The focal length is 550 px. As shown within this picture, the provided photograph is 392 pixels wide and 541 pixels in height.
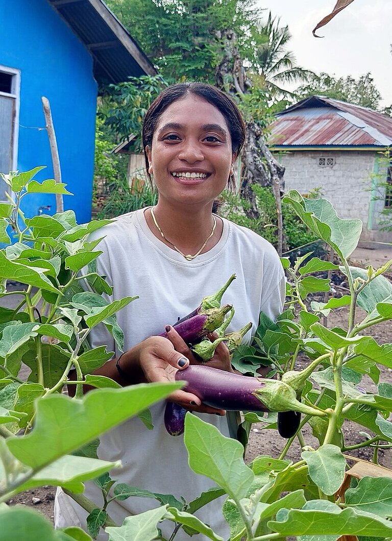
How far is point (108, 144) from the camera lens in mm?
11891

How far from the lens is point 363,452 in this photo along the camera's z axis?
3277 mm

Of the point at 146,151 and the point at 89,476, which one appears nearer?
the point at 89,476

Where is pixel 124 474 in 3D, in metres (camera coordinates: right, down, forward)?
(-0.16, 0.46, 1.24)

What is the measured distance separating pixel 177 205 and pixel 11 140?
4.97 metres

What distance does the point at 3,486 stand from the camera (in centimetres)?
34

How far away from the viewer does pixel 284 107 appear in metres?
9.20

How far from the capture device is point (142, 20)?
35.7 feet

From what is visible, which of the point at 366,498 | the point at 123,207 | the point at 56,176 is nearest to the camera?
the point at 366,498

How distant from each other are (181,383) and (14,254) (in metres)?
0.69

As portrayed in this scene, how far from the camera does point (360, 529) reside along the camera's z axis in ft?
1.56

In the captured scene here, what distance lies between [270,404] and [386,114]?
74.3 feet

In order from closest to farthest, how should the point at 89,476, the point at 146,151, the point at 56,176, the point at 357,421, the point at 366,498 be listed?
the point at 89,476 < the point at 366,498 < the point at 357,421 < the point at 146,151 < the point at 56,176

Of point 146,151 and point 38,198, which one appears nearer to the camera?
point 146,151

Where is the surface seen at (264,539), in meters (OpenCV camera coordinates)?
(0.06, 0.24, 0.50)

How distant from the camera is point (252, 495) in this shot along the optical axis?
21.0 inches

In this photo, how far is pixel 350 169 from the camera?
1376 centimetres

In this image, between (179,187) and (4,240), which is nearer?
(4,240)

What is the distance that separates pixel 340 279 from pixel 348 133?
7.82 metres

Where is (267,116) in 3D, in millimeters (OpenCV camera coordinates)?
(917, -1972, 7066)

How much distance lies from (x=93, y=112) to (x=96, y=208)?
11.6 ft

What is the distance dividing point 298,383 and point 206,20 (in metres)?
9.75

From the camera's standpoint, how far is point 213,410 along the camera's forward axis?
90 cm
